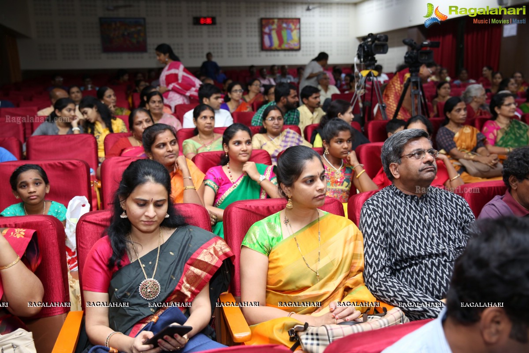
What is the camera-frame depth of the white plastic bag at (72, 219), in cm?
224.0
